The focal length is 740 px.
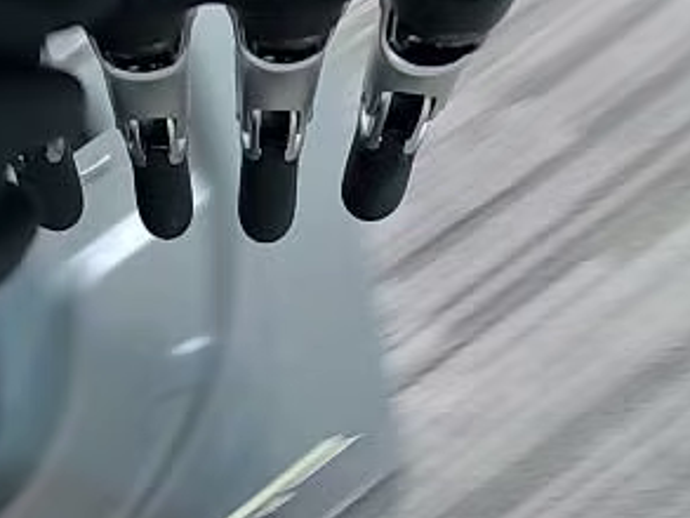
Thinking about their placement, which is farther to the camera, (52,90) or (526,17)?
(526,17)

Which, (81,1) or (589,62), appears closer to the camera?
(81,1)

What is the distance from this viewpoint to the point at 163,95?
0.448 ft

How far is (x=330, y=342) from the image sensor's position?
1.345ft

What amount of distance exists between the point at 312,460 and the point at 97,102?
0.997ft

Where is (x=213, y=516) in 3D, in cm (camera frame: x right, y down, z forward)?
(-7.8, 15.4, 42.7)

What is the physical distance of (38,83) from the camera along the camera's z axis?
0.192 feet

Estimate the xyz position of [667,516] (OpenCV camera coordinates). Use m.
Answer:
(0.216, 0.175, 0.525)

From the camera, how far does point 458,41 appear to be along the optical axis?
105 millimetres

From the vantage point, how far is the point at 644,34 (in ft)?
2.577

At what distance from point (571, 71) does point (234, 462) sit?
525 millimetres

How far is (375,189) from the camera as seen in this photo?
16.1cm

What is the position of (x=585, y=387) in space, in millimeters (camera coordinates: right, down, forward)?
(175, 97, 583)

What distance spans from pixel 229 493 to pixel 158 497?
0.061 meters

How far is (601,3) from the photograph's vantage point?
0.818m

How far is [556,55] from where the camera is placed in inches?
30.94

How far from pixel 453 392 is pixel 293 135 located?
1.504 feet

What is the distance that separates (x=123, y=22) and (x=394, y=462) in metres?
0.494

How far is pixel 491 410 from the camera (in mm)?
575

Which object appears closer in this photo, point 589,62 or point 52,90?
point 52,90

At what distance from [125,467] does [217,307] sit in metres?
0.093
